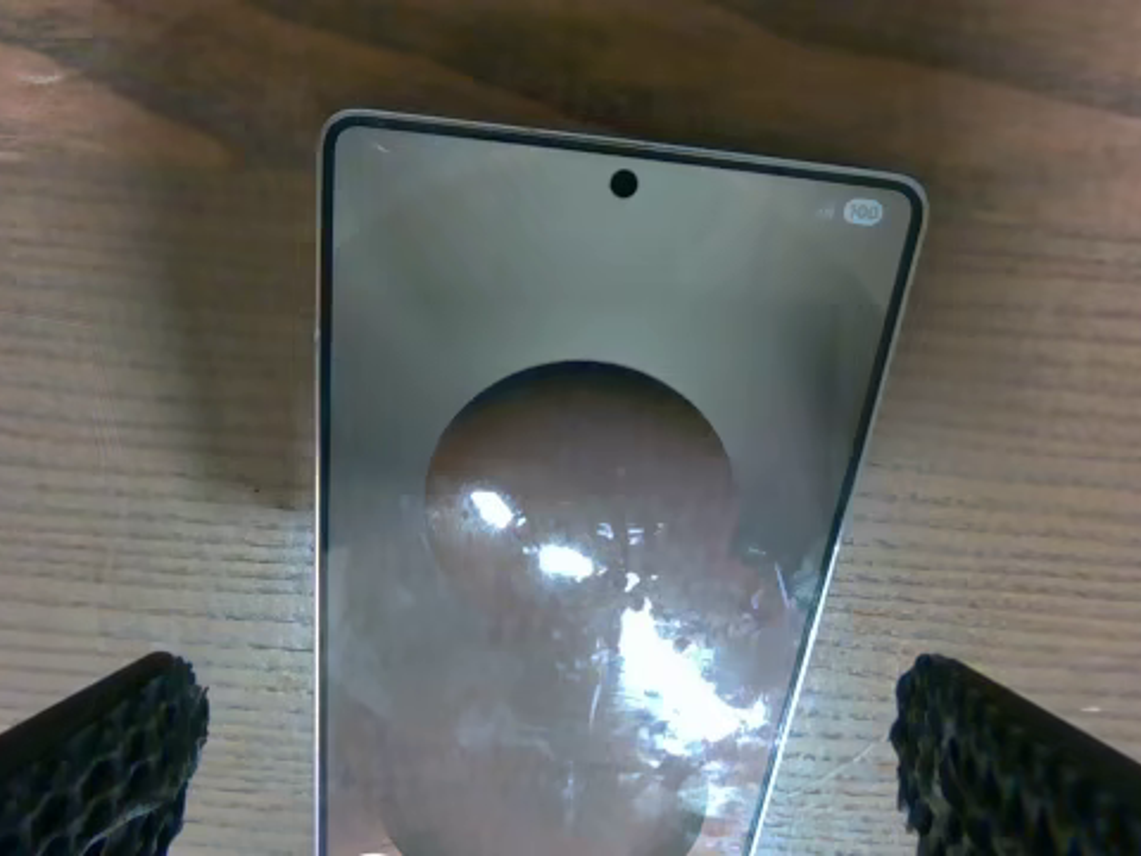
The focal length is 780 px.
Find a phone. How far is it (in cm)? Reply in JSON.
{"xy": [614, 300], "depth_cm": 10.1}
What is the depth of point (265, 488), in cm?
12.1
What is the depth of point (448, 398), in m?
0.106
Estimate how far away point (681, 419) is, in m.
0.107
